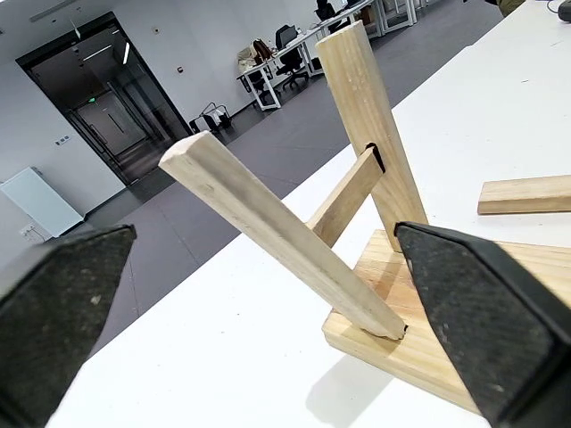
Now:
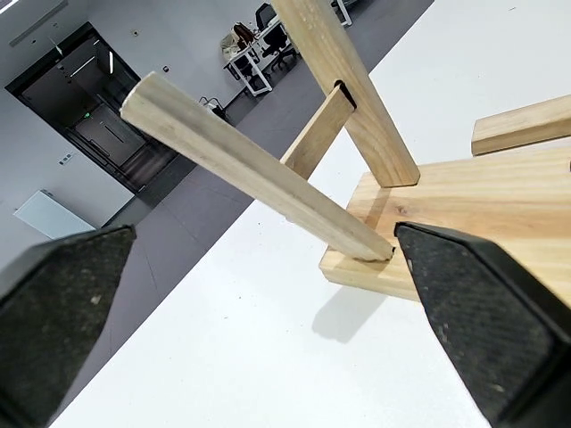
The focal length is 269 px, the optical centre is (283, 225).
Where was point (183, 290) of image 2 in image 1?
[179, 296]
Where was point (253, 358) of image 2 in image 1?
[252, 377]
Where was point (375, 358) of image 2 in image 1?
[378, 395]
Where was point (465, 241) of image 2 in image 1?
on the gripper
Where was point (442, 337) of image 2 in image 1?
on the gripper
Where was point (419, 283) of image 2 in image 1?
on the gripper
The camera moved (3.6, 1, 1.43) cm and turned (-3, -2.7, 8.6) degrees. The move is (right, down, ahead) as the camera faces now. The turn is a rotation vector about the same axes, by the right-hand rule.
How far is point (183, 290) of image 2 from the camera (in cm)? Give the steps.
Match in image 1: (179, 296)
Lens distortion: small
With the camera's turn undone = (179, 296) rotated by (3, 2.7, -8.6) degrees = (205, 293)
Disparity in x = 205 − 183 = 22 px
Pixels from centre = 205 − 283 = -78 px
Depth = (focal length × move right − pixels from centre × move ahead) ÷ disparity = (269 × 3.6 − (-78) × 1.43) ÷ 22 = (968.4 − (-111.54)) ÷ 22 = 1079.94 ÷ 22 = 49.1 cm
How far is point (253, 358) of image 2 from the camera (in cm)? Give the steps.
Match in image 1: (252, 377)
Lens distortion: small
With the camera's turn undone = (252, 377) rotated by (3, 2.7, -8.6) degrees = (287, 361)
Disparity in x = 287 − 253 = 34 px
Pixels from centre = 287 − 283 = 4 px
Depth = (focal length × move right − pixels from centre × move ahead) ÷ disparity = (269 × 3.6 − 4 × 1.43) ÷ 34 = (968.4 − 5.72) ÷ 34 = 962.68 ÷ 34 = 28.3 cm
